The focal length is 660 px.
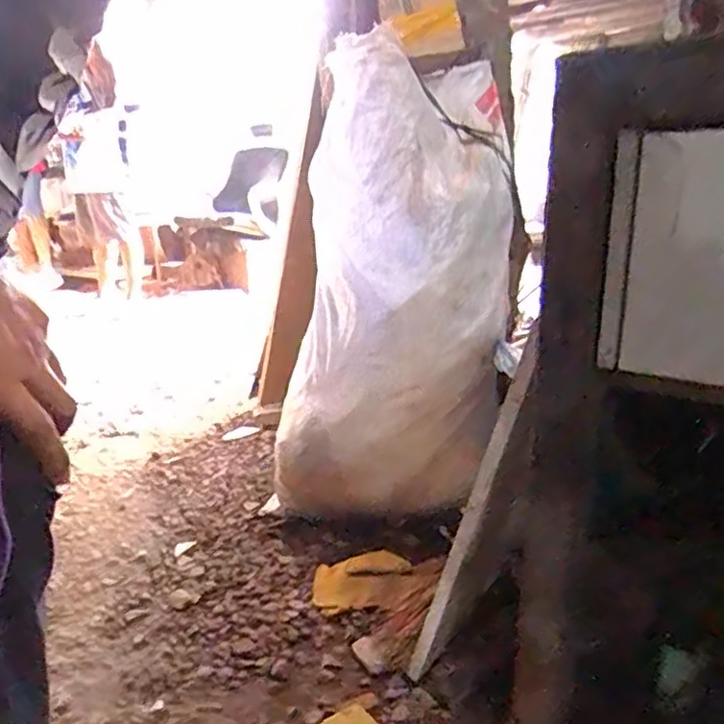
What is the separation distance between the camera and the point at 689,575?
720 mm

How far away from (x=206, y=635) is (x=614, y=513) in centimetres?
64.1

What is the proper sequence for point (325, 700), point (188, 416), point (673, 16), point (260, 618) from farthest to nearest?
point (188, 416), point (673, 16), point (260, 618), point (325, 700)

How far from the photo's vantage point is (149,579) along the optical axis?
3.804 ft

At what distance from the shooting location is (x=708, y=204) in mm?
630

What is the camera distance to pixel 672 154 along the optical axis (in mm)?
618

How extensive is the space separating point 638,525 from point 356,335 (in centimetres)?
55.1

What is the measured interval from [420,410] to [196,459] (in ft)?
2.402

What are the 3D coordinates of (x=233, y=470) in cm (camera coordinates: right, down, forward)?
(-30.1, 25.4, 155.4)

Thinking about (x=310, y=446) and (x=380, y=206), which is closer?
(x=380, y=206)

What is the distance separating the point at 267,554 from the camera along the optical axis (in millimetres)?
1214

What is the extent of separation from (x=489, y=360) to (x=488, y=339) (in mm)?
37

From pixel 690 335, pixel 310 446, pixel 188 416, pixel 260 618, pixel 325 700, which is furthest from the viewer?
pixel 188 416

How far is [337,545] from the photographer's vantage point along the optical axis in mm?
1218

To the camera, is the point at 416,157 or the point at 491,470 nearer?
the point at 491,470

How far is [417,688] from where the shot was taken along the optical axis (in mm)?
901

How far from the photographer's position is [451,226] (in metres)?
1.110

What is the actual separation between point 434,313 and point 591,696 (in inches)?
23.44

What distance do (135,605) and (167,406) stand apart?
97.7cm

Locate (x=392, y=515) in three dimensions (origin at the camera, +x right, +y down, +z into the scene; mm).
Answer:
(57, 287, 1242)

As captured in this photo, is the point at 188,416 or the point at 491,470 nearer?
the point at 491,470

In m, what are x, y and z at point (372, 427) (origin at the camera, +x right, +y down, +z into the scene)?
(0.017, 0.113, 1.135)

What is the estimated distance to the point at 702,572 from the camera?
0.709 m
